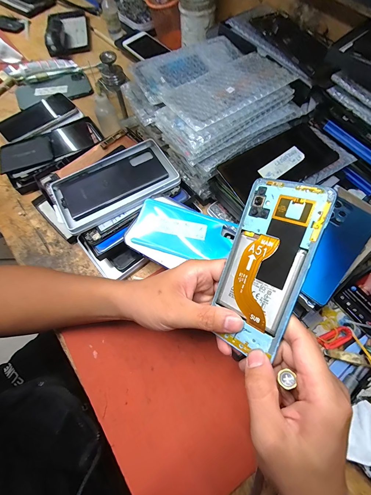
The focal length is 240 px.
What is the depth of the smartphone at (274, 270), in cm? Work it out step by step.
Edge pixels: (304, 183), (243, 356)
Real span across the view ~ 16.4 cm
Span in the image = sqrt((304 - 243)**2 + (356 - 183)**2) = 183 px
Distance from the camera = focal length * real span / span in the image = 240 * 16.4 / 183 = 21.5 cm
